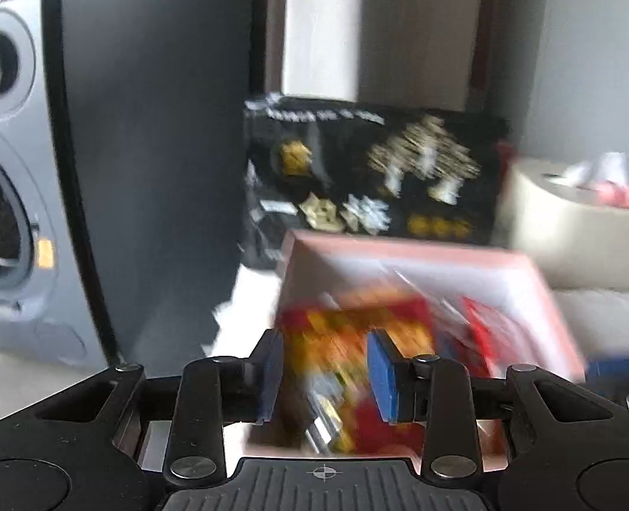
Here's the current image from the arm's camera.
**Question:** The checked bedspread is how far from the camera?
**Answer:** There isn't a checked bedspread in this view.

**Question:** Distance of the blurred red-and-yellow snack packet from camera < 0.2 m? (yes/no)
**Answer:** no

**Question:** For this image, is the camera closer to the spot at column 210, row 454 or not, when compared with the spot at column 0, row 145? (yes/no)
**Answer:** yes

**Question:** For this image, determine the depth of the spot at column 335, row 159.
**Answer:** 0.375 m

